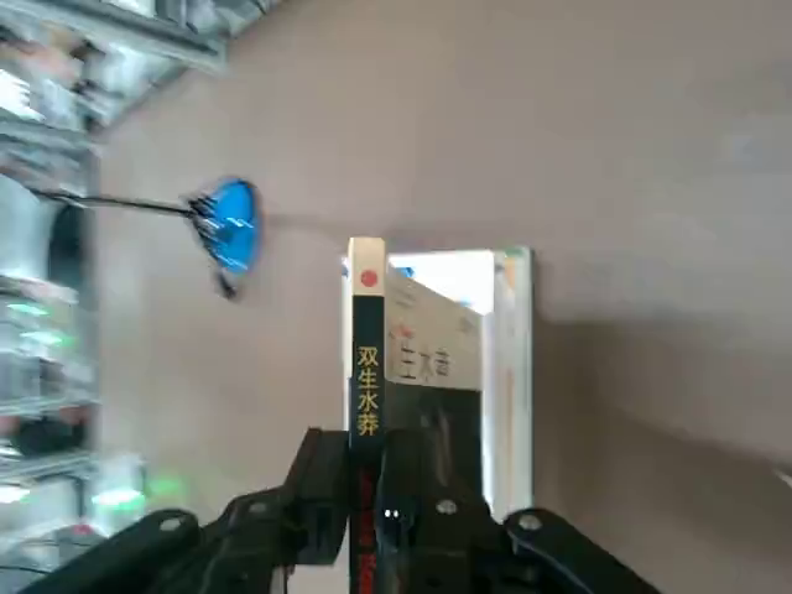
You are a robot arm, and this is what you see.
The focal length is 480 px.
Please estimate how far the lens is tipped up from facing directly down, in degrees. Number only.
49
